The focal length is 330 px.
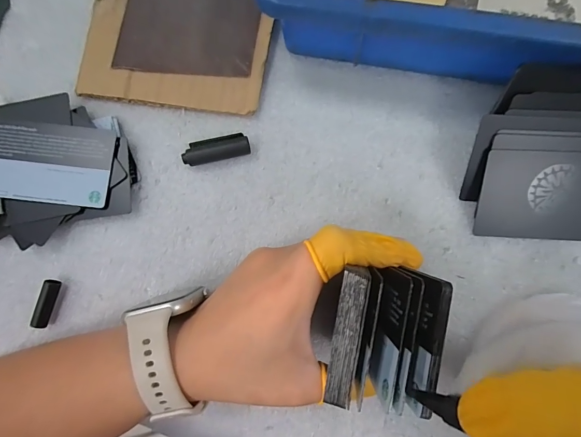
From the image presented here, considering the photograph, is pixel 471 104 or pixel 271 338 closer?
pixel 271 338

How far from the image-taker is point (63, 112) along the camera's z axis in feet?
0.72

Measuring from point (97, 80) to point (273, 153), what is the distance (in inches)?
5.23

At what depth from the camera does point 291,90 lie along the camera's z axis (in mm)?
234

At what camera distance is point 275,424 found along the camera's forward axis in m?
0.20

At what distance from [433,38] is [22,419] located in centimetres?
28.7

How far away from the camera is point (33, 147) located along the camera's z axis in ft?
0.70

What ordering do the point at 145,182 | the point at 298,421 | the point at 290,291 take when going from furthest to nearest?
1. the point at 145,182
2. the point at 298,421
3. the point at 290,291

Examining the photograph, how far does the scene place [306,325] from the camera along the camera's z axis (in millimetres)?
152

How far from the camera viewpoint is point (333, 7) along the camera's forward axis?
0.568ft

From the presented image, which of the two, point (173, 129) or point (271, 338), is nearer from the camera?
point (271, 338)

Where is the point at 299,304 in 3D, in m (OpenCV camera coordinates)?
(0.004, 0.038, 0.145)

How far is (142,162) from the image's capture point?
0.23 m

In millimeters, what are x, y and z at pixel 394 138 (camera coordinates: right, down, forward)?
(70, -54, 229)

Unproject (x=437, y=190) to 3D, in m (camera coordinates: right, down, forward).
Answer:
(0.096, -0.018, 0.222)

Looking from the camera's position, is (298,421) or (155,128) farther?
(155,128)

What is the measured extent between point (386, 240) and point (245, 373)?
91mm

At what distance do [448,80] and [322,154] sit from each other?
10.1cm

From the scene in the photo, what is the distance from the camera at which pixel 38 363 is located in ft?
0.57

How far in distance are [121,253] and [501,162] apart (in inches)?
9.72

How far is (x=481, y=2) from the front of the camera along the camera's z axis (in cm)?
23.3

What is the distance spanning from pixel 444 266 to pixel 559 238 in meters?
0.07

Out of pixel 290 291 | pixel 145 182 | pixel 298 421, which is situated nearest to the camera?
pixel 290 291
